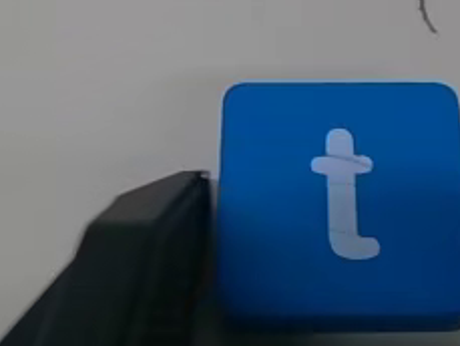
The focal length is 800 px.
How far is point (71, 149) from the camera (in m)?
0.118
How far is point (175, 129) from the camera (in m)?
0.121
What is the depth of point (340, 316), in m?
0.095
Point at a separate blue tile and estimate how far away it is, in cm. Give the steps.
Position in the image: (346, 222)
Opposite edges: (348, 83), (348, 328)
Apparent size = 328 - 83 = 245 px
Real size ~ 3.3 cm
Distance = focal length * real size / apparent size = 800 * 3.3 / 245 = 10.8 cm
